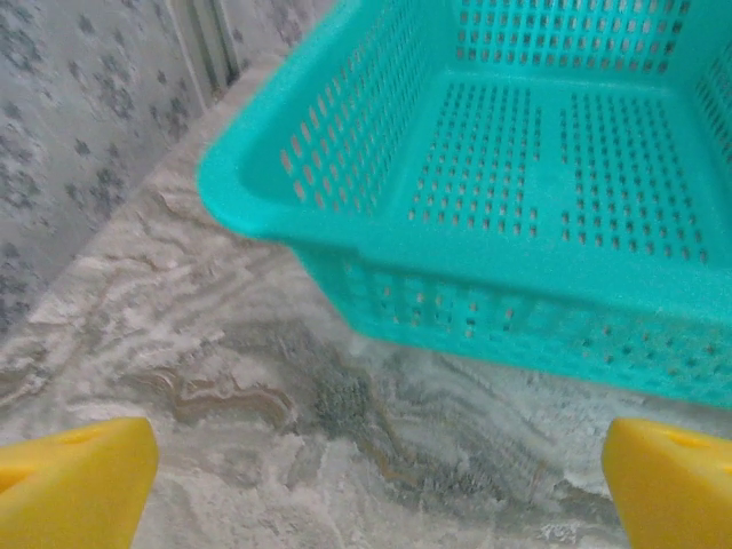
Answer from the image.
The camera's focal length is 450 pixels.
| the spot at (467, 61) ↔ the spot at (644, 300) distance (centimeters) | 33 |
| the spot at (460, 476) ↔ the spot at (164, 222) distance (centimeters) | 23 |
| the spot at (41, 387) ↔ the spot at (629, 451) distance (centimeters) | 24 |
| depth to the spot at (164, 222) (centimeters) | 29 |
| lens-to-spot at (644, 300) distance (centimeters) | 10 |
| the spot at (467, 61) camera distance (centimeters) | 38 |
